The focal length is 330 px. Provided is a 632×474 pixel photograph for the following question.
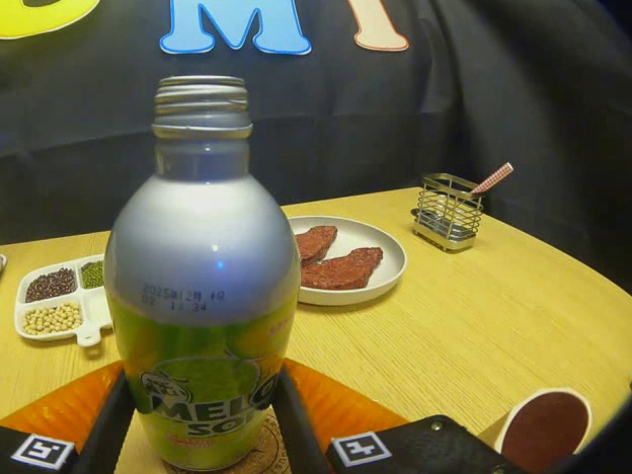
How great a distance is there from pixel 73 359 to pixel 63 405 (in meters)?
0.174

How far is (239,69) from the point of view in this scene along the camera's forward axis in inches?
21.72

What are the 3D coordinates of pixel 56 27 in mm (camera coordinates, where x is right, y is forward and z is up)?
(-391, 321, 425)

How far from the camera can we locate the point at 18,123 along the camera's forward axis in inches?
13.75

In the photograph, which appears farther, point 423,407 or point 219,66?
point 219,66

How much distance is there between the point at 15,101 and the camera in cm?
33.2

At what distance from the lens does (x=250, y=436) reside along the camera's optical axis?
12.7 centimetres

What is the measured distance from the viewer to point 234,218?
0.278 feet

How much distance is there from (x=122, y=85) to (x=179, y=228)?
543mm

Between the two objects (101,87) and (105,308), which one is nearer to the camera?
(105,308)

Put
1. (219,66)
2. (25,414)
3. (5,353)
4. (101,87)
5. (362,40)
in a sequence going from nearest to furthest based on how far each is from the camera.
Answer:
(25,414), (5,353), (101,87), (219,66), (362,40)

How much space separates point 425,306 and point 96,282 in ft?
1.152

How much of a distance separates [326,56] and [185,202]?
72.4 centimetres

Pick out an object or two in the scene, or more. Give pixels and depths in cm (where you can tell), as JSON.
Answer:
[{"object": "paper cup", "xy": [544, 428]}, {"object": "wire holder", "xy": [449, 211]}, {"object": "round wooden table", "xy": [478, 331], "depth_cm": 30.8}, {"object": "uncapped bottle", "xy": [202, 281], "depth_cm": 7.8}]

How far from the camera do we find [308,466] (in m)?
0.074

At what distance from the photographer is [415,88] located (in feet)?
2.674

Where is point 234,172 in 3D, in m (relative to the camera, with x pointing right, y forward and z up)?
(-0.022, 0.089, 0.021)

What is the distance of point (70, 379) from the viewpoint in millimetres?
181
